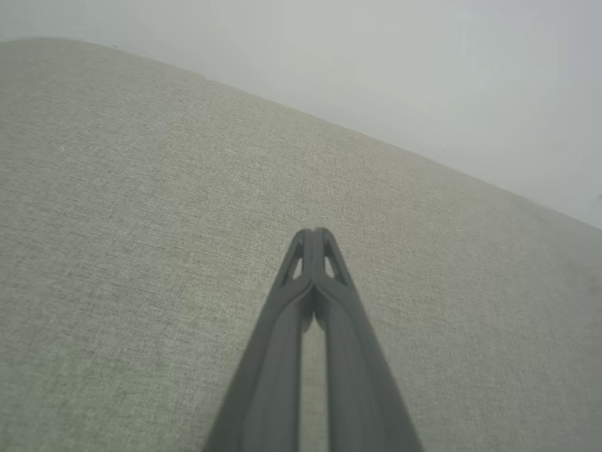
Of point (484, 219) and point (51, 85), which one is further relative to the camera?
point (484, 219)

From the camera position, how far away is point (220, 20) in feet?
1.747

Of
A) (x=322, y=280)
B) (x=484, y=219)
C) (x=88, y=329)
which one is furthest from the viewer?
(x=484, y=219)

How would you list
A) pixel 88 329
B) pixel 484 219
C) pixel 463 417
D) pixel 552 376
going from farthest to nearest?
pixel 484 219
pixel 552 376
pixel 463 417
pixel 88 329

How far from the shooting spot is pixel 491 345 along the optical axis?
22.6cm

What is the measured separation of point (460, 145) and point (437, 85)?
0.473 feet

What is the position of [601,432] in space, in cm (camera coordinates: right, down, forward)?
(22.2, 15.4, 20.6)

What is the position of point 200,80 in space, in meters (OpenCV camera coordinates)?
(-0.133, -0.193, 0.410)

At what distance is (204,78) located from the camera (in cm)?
42.3

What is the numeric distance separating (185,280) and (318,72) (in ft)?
1.661

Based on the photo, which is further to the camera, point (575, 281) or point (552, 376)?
point (575, 281)

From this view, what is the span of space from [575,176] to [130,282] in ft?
2.825

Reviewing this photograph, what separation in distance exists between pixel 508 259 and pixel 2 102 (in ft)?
1.604

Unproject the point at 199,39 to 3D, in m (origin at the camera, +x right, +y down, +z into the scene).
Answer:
(-0.185, -0.339, 0.558)

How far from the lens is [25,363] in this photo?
0.471 feet

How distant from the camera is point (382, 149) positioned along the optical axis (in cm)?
41.5

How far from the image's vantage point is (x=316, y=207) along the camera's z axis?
0.898ft

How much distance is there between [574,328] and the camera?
0.868 feet

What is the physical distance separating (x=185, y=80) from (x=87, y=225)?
0.269m

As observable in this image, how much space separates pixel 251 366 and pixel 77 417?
0.415ft

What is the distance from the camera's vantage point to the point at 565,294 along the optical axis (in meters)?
0.298

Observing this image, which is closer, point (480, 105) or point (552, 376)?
point (552, 376)

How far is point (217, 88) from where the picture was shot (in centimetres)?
40.9
